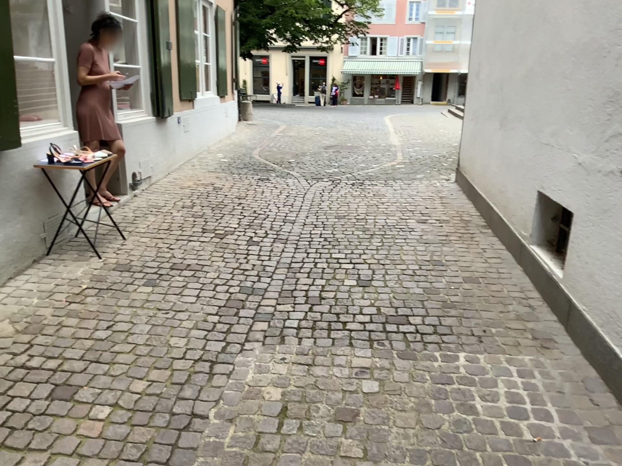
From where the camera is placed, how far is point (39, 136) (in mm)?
3670

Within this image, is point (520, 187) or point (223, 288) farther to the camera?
point (520, 187)

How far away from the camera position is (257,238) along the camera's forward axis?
4246mm

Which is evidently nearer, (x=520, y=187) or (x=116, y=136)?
(x=520, y=187)

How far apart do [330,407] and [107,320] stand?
1.40 m

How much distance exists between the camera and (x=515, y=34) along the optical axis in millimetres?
3988

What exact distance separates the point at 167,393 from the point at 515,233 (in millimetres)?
2695

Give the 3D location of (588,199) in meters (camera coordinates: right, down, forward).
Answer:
(1.32, -0.16, 2.41)

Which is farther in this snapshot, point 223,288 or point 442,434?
point 223,288

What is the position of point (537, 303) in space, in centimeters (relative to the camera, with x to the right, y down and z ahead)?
(139, 42, 309)

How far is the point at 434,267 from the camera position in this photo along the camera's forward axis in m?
3.64

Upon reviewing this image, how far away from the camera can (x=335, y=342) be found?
2676 millimetres

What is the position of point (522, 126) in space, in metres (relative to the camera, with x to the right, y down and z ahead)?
(1.61, -0.80, 3.84)

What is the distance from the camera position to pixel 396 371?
7.93 ft

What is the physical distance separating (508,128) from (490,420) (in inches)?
107

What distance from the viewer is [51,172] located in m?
3.57

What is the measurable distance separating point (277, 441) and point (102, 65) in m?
3.72

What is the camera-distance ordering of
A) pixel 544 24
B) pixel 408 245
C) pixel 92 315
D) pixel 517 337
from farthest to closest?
pixel 408 245 > pixel 544 24 > pixel 92 315 > pixel 517 337

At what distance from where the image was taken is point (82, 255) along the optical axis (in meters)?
3.74

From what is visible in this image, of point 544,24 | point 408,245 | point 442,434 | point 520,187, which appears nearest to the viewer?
point 442,434

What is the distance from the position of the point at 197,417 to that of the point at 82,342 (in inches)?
34.4

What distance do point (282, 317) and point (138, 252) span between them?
146cm

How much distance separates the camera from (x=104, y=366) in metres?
2.43
